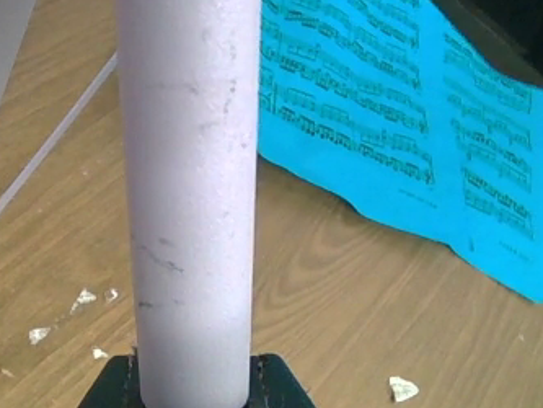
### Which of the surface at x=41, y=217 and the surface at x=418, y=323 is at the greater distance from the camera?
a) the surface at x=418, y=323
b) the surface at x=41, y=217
a)

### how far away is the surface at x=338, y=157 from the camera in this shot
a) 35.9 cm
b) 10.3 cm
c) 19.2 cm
a)

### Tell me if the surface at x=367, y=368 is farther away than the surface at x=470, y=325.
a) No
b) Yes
a)

